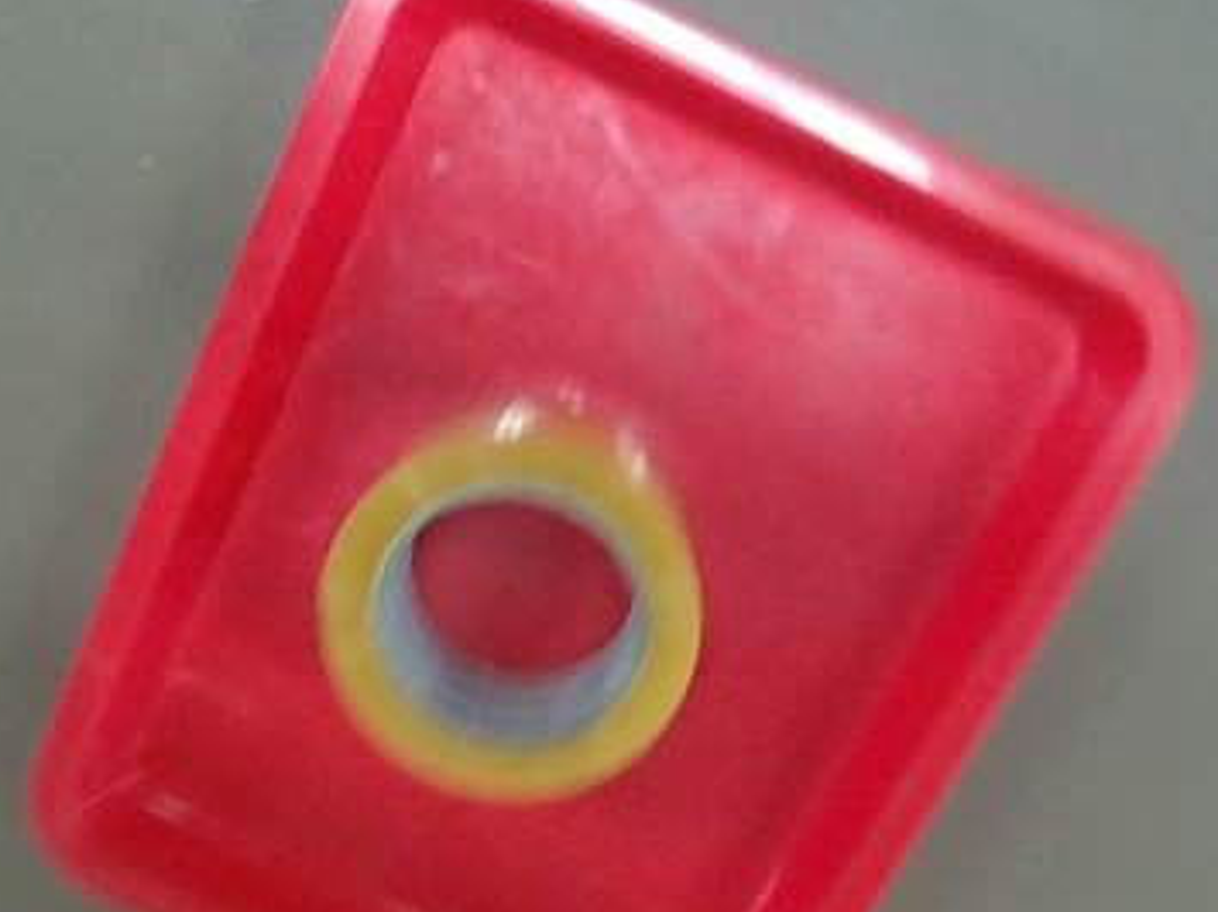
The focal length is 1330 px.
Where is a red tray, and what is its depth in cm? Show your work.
Position in the image: (890, 382)
Endpoints: (200, 366), (971, 741)
Span in pixels = √((971 - 200)² + (741 - 366)²) = 857 px
True span ≈ 26.0 cm
Distance = focal length · true span / span in pixels = 1330 · 26.0 / 857 = 40.4 cm
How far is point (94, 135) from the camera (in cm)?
41.1
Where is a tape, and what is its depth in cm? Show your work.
Position in the image: (502, 738)
Endpoints: (354, 718), (674, 505)
Span in pixels = √((674 - 354)² + (718 - 505)²) = 384 px
True span ≈ 11.5 cm
Distance = focal length · true span / span in pixels = 1330 · 11.5 / 384 = 39.8 cm
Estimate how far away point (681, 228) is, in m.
0.403
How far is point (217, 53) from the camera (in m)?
0.403
